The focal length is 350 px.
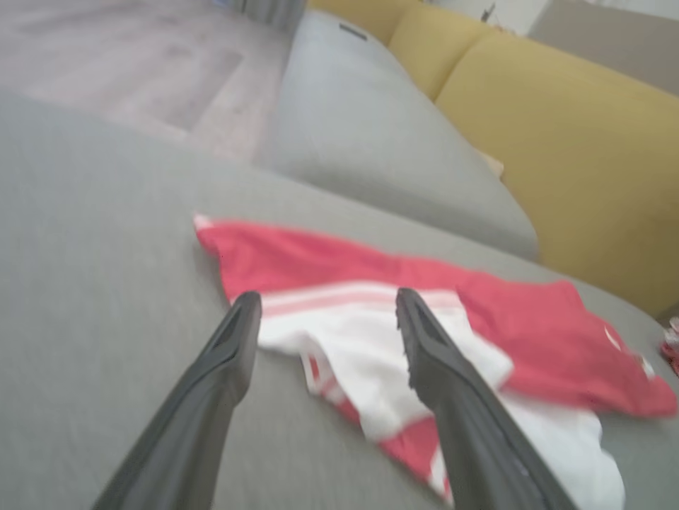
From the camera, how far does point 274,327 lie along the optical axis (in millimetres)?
196

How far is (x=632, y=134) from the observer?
0.682 meters

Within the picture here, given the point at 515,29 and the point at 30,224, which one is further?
the point at 515,29

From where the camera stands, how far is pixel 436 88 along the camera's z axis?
157.6cm

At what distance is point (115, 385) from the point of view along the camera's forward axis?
5.85 inches

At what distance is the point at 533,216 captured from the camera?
2.737ft

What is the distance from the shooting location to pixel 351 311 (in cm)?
21.8

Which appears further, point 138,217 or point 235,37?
point 235,37

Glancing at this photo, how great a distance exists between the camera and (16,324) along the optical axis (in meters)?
0.149

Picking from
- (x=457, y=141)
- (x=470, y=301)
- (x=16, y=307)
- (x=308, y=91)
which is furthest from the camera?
(x=457, y=141)

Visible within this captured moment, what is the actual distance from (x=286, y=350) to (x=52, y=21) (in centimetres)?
188.8

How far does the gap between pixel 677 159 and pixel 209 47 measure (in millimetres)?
2084

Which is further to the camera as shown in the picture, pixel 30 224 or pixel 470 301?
pixel 470 301

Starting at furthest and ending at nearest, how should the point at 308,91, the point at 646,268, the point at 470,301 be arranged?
the point at 308,91
the point at 646,268
the point at 470,301

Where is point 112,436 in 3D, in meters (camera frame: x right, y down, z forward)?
(-0.095, 0.076, 0.134)

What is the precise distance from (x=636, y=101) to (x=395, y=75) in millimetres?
816

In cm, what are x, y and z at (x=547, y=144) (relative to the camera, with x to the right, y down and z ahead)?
(51.4, -27.4, 87.1)

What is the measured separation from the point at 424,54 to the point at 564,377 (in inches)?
76.22

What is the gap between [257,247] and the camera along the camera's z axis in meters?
0.216

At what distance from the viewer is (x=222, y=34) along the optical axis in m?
2.260

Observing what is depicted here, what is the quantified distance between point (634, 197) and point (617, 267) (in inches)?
5.30

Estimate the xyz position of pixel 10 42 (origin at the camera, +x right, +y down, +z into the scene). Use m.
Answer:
(-1.098, -0.716, 1.078)

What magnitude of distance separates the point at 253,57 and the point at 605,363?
94.50 inches
